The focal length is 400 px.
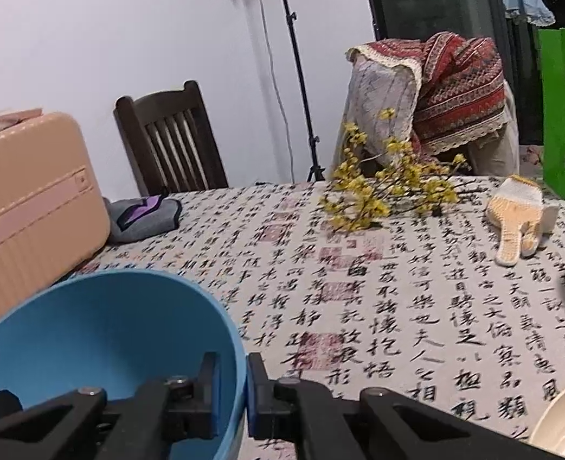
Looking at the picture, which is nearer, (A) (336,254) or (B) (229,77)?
(A) (336,254)

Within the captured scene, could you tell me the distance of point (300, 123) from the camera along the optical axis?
6.099 feet

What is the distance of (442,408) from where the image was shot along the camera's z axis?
0.839ft

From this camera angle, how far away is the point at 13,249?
44.3cm

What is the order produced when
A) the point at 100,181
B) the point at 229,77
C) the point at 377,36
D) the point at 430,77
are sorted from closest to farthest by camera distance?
1. the point at 100,181
2. the point at 430,77
3. the point at 229,77
4. the point at 377,36

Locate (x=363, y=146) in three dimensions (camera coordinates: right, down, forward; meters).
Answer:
(0.253, -0.259, 1.226)

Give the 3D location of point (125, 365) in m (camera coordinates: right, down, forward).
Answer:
(-0.083, 0.072, 0.195)

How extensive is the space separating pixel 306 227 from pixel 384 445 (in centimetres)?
51.6

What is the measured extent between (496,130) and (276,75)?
1045mm

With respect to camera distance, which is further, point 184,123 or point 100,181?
point 184,123

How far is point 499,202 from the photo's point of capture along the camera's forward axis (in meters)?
0.526

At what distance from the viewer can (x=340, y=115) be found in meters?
1.857

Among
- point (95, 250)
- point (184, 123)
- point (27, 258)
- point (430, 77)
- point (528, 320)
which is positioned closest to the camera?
point (528, 320)

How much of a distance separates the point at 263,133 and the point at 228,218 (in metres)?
1.356

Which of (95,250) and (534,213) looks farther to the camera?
(95,250)

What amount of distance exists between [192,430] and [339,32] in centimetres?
195.4

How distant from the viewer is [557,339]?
0.290 m

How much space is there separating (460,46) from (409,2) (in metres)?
0.976

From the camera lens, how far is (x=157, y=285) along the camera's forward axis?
0.183 m

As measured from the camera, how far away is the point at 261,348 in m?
0.349

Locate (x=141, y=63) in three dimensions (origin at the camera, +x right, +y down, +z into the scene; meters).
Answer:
(-0.379, -0.473, 1.014)

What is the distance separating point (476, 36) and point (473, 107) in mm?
1083

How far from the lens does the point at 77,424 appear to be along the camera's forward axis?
2.52 inches
